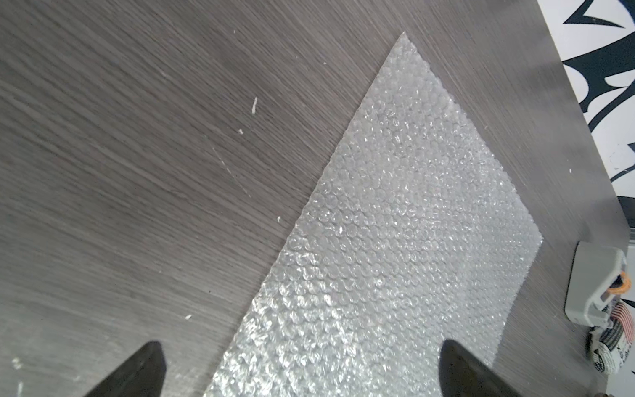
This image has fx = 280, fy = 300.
Input: Which is farther out, the point at (239,265) or the point at (583,348)? Answer in a sentence.
Output: My answer is the point at (583,348).
Input: Which is farther out, the point at (350,284) or the point at (523,38)? Answer in a sentence.
Output: My answer is the point at (523,38).
Input: Which is farther out, the point at (291,169) or the point at (5,358)? Answer in a sentence.
Output: My answer is the point at (291,169).
Input: What's the distance to the point at (298,75) from the camera position (cm)? Tell me briefly.
Output: 18.5 centimetres or so.
Input: Estimate the true distance between the point at (239,265) and the point at (5,358). Measure in cm. Tell me briefly.
Output: Roughly 10.4 centimetres.
Input: Now find how far the point at (291,169) is from the point at (583,348). Measure in cm. Answer in a sentence.
Output: The distance is about 61.8 centimetres.
